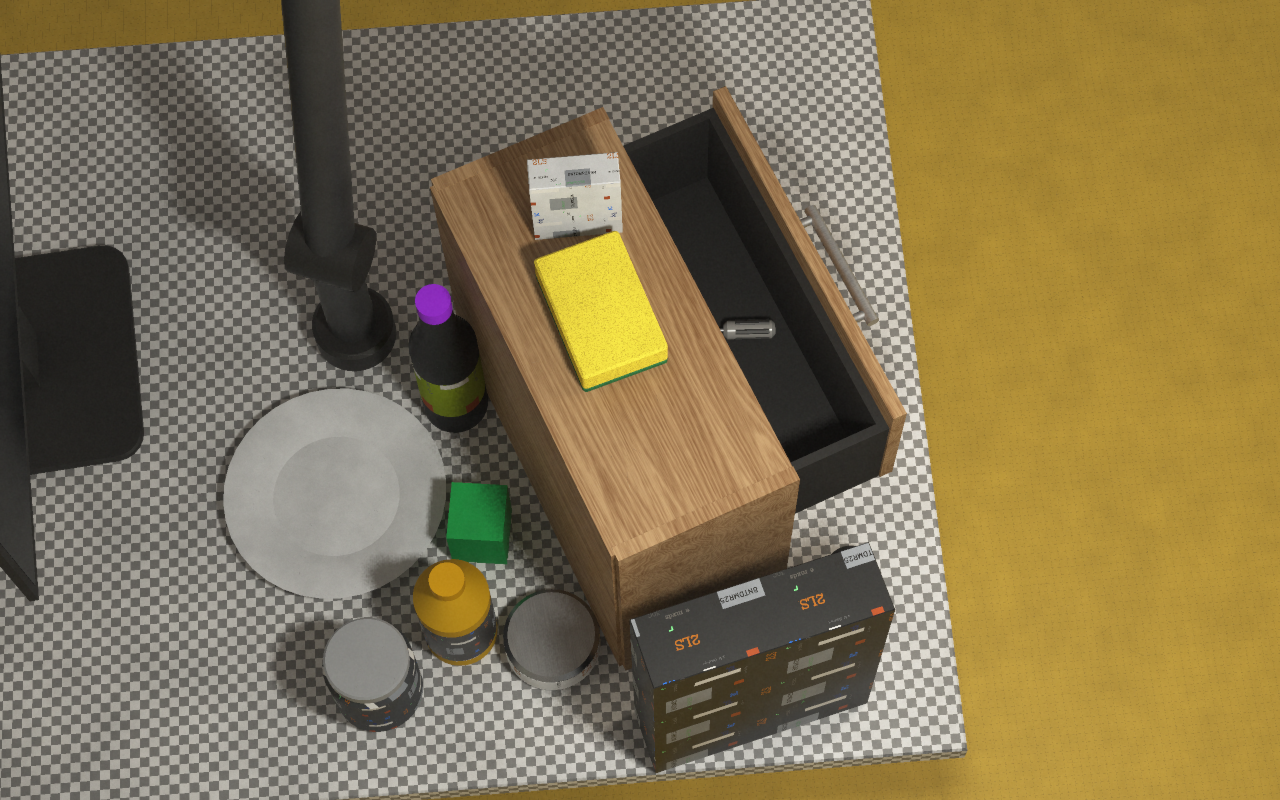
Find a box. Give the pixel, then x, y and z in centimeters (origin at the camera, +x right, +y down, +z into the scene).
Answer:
[759, 656], at (9.2, 19.7, 183.4)

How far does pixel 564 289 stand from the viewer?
187.9 cm

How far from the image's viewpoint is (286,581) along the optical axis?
2138mm

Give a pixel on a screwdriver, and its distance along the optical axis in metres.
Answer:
[749, 329], 2.041 metres

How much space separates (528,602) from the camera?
2105 mm

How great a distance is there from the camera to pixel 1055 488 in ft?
9.308

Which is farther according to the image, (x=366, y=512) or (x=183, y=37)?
(x=183, y=37)

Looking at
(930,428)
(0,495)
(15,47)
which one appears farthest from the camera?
(15,47)

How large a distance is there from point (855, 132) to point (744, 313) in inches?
13.14

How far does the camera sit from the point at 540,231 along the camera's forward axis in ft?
6.283

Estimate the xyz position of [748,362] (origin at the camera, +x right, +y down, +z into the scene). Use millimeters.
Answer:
(93, -32, 2047)

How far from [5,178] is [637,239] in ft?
2.029

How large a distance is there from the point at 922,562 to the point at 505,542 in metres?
0.376

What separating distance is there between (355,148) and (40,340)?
13.84 inches

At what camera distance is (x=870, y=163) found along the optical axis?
7.555 ft

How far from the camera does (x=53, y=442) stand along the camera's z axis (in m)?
2.194

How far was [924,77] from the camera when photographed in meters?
3.047

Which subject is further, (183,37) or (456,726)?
(183,37)

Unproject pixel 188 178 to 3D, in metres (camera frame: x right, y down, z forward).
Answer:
(-0.436, -0.214, 2.306)
